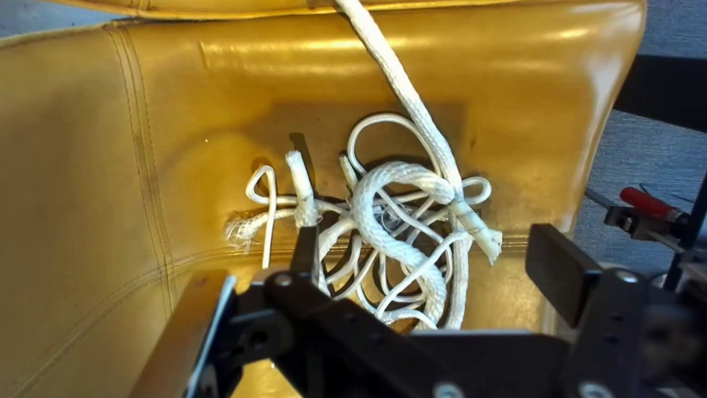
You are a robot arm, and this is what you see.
Tell me how far into the scene the point at (502, 44) sits, measured from the camera. I need it in centimeters.
Around 31.5 cm.
how far away is the point at (126, 213) from the camera in this shot
I need it in centimeters.
Around 32.1 cm.
Determine the additional camera distance of the point at (256, 208) over the point at (132, 83). I need it in centimeters.
Around 8.1 cm.
the point at (306, 66) further than 65 cm from cam
No.
Along the viewing direction, how far away is the point at (527, 74) (centimeters)?
Around 32.6 cm.
Estimate, in the real 3D scene, the distance from the point at (502, 44) to the point at (384, 25). I need it in centimeters.
Around 9.4 cm.
Distance of the point at (306, 66) relative to the point at (256, 208) (centimeters)?
Around 13.4 cm.
How far into the scene is the point at (384, 25), counting from the camera (centimeters)?
Around 30.9 cm.
